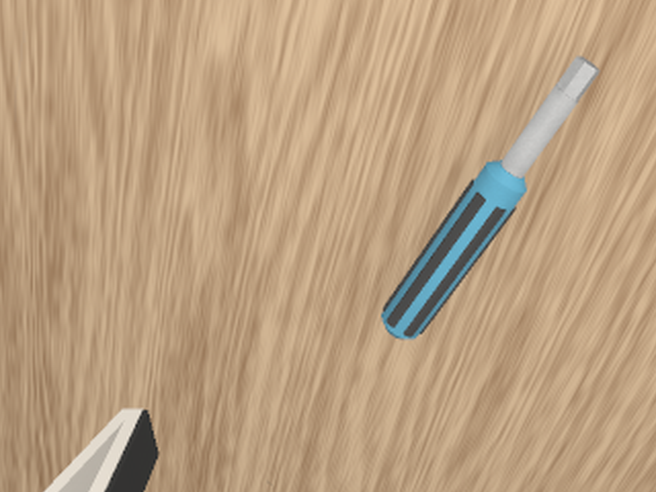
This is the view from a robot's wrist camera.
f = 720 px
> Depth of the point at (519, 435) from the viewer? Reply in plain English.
Its depth is about 28 centimeters.
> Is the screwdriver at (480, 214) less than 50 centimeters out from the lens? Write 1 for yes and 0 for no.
1
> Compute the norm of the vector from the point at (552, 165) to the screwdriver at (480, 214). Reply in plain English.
~3 centimeters
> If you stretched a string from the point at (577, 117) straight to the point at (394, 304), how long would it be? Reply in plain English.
Looks like 9 centimeters.
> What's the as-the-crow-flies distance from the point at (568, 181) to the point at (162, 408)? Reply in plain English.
Straight line: 19 centimeters.
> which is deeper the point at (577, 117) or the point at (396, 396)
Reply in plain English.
The point at (396, 396) is the more distant one.
